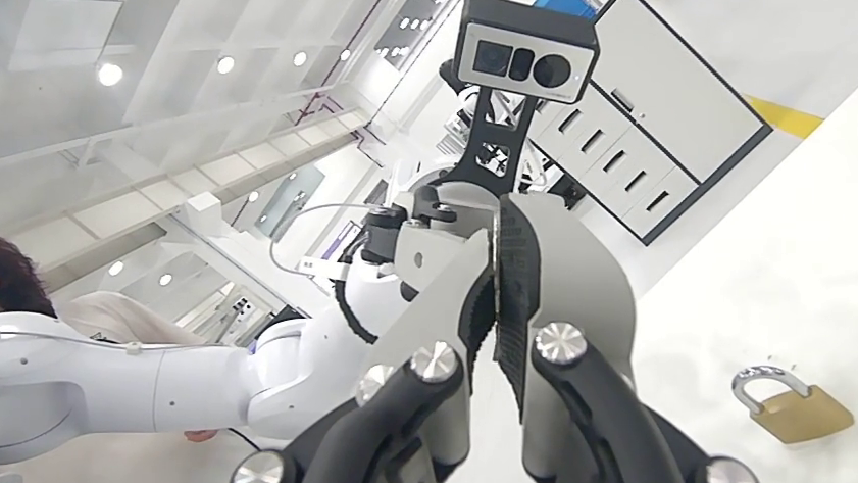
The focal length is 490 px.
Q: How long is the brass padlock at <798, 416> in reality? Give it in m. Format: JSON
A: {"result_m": 0.057}
